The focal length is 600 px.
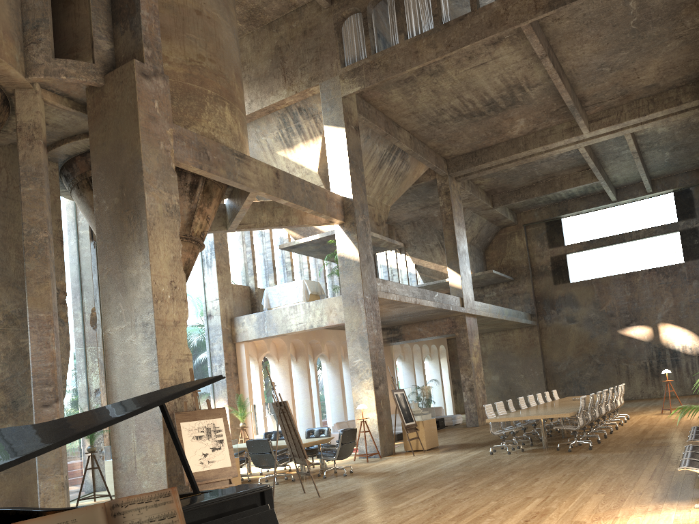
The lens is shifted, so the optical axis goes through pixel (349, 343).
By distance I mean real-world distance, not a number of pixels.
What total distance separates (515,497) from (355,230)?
27.7ft

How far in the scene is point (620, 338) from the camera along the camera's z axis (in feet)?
87.8

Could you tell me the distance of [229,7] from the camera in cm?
1212

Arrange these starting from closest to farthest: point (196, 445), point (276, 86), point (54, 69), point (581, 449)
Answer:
point (196, 445) → point (54, 69) → point (581, 449) → point (276, 86)

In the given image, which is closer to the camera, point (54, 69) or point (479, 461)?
point (54, 69)

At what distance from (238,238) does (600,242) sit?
118 ft

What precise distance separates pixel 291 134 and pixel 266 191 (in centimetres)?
523

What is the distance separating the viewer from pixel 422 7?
13974 millimetres

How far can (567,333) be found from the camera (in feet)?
91.7

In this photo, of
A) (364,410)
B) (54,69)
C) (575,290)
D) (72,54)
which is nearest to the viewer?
(54,69)

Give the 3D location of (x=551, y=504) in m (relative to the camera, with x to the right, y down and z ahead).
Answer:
(2.37, 1.89, 7.02)

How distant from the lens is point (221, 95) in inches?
447

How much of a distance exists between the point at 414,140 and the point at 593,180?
353 inches

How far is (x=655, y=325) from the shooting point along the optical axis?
26044 mm

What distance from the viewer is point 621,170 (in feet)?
79.4

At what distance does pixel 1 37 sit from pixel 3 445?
8.48 m

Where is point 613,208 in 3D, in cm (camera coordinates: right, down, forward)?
(2359, -1204, 5363)

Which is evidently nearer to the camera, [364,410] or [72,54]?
[72,54]

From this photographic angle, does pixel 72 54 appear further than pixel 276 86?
No

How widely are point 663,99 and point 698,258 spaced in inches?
397

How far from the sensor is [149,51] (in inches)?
339

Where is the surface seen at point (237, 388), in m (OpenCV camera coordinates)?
(-3.14, 1.28, 16.85)

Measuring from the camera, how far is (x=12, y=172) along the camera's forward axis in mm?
10314
